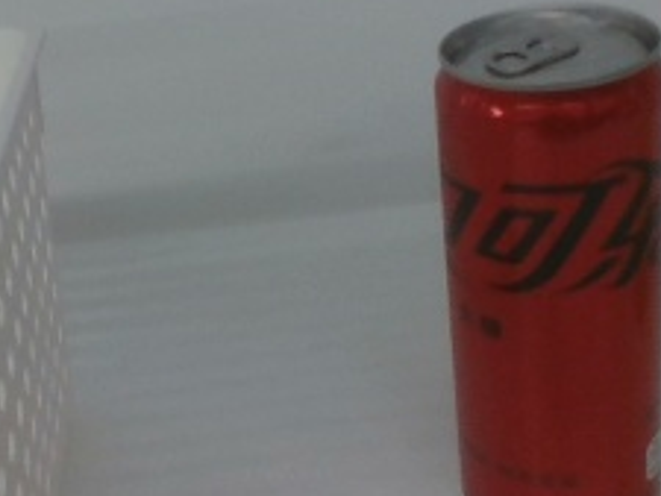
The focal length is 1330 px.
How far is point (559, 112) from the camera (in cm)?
31.1
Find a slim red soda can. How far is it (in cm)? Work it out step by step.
Location: (550, 83)
Edge pixels: (450, 275), (659, 275)
Size in pixels = 659 − 450 = 209 px
Physical size ≈ 5.2 cm
Distance from the camera = focal length × physical size ÷ size in pixels = 1330 × 5.2 ÷ 209 = 33.1 cm
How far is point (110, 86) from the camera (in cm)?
61.1
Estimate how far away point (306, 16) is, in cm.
59.7
